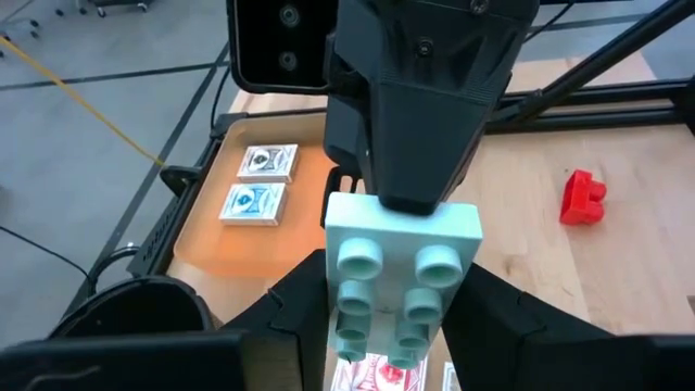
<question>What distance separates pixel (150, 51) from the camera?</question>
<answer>2.906 metres</answer>
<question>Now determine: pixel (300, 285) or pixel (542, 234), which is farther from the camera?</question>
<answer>pixel (542, 234)</answer>
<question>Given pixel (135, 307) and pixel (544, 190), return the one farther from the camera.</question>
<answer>pixel (544, 190)</answer>
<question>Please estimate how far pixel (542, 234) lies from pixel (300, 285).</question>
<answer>0.425 metres</answer>
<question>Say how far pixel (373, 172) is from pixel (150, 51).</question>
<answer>3.504 metres</answer>
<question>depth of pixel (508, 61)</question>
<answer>0.096 metres</answer>
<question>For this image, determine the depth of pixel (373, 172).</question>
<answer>0.081 metres</answer>
